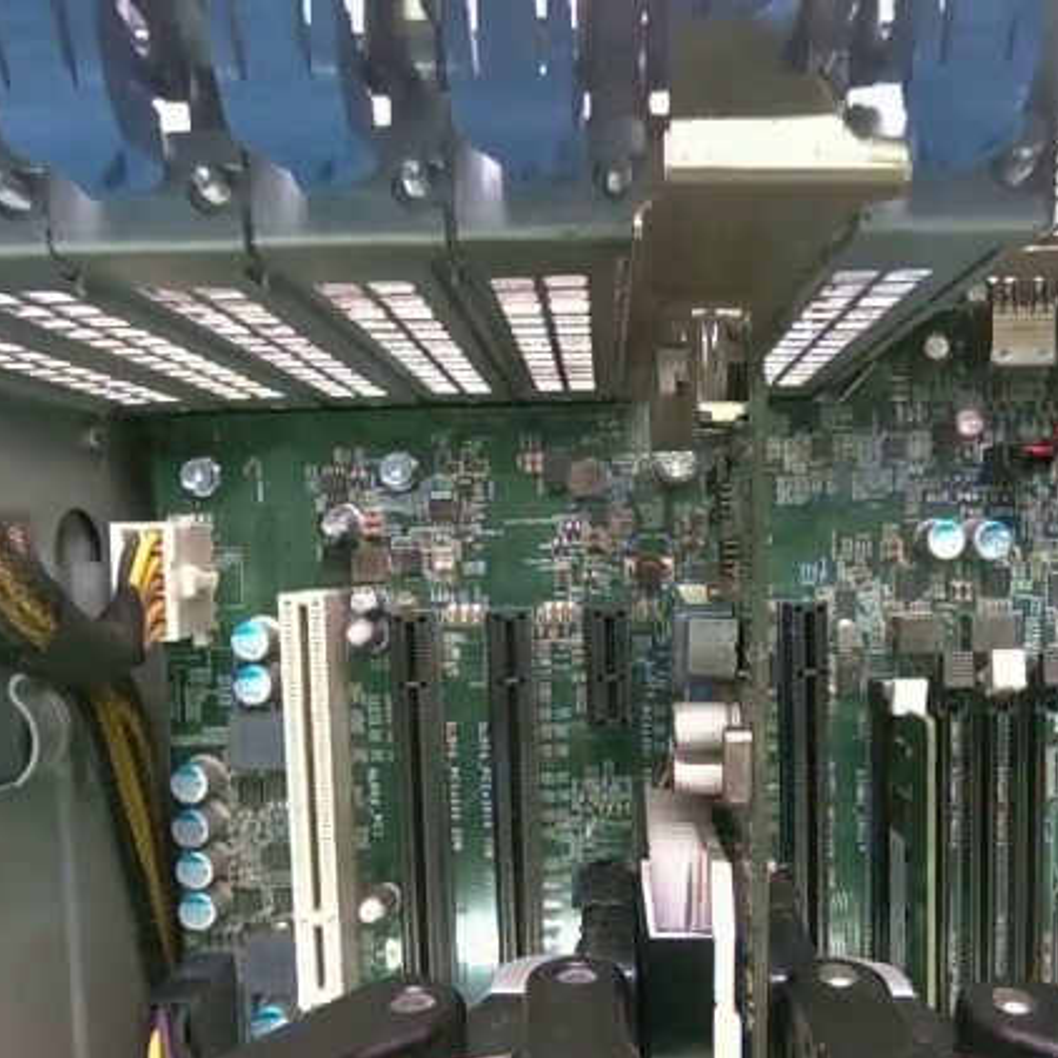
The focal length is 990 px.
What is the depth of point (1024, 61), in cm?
8.3
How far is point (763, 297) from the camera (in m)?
0.12
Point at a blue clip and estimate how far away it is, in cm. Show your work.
Location: (332, 104)
Edges: (224, 105), (354, 76)
Apparent span = √((354 − 224)² + (105 − 76)²) = 133 px
True span ≈ 1.1 cm
Depth = focal length × true span ÷ apparent span = 990 × 1.1 ÷ 133 = 8.2 cm
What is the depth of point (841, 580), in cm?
21.0
